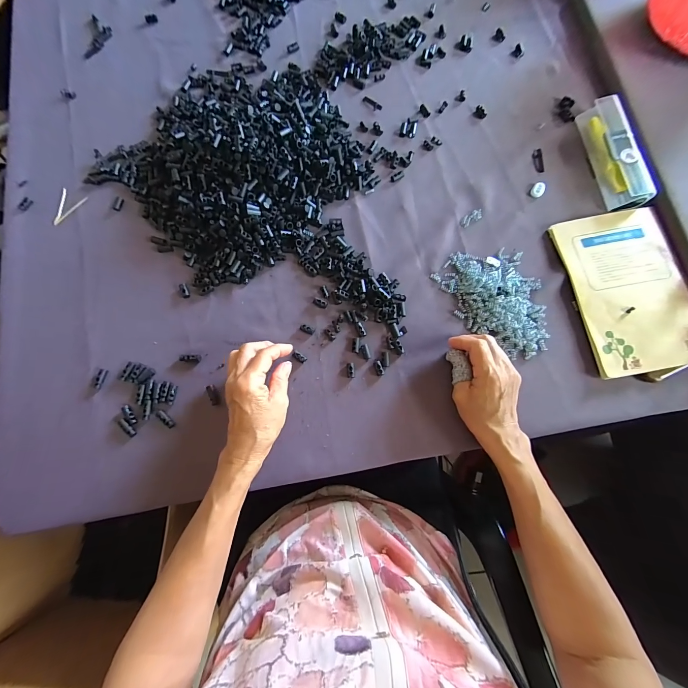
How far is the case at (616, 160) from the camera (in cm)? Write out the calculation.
Edges: (597, 98), (636, 206)
Physical span ≈ 15.5 cm
Span in the image = √((636 - 597)² + (206 - 98)²) = 115 px
Focal length ≈ 310 px
Depth = focal length × physical span / span in the image = 310 × 15.5 / 115 = 41.8 cm
